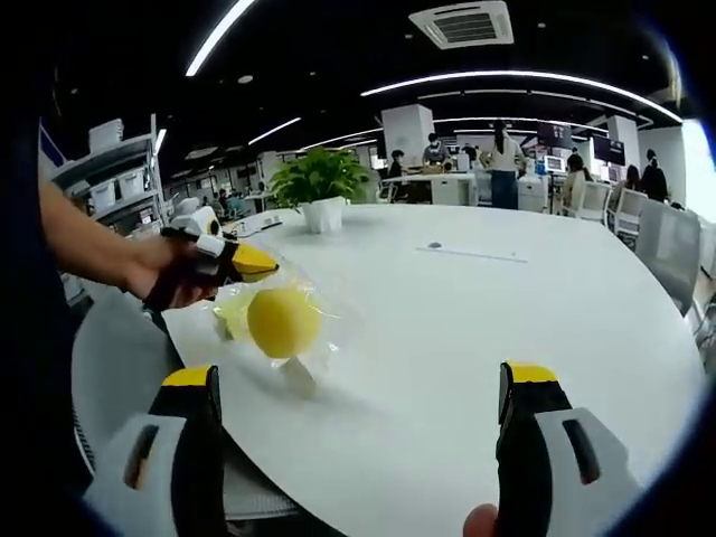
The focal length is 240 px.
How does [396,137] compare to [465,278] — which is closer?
[465,278]

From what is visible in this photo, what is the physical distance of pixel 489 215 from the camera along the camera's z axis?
84.4 cm

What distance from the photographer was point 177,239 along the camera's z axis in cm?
22.8

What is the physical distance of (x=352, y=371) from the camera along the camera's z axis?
0.266 metres

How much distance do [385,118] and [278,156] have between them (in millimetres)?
3019

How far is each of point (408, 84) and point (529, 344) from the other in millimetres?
4529

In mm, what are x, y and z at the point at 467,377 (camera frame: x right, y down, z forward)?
(122, 129, 226)

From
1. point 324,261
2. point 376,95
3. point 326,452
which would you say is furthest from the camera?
point 376,95

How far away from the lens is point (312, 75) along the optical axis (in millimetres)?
2930

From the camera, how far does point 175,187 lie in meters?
4.562

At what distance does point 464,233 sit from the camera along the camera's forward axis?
0.676 meters

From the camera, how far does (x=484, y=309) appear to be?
33.2 centimetres

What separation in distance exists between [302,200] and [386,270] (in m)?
0.478

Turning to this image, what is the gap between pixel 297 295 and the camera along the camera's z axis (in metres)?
0.231

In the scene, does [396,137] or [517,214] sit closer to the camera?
[517,214]

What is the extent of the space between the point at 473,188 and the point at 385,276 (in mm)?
3094

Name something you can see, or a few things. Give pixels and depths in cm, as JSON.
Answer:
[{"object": "potted green plant", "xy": [321, 190], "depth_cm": 80.0}, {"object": "round yellow silicone block", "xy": [283, 321], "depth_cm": 21.7}]

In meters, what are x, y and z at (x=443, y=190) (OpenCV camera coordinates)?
(1.164, -1.023, 3.022)
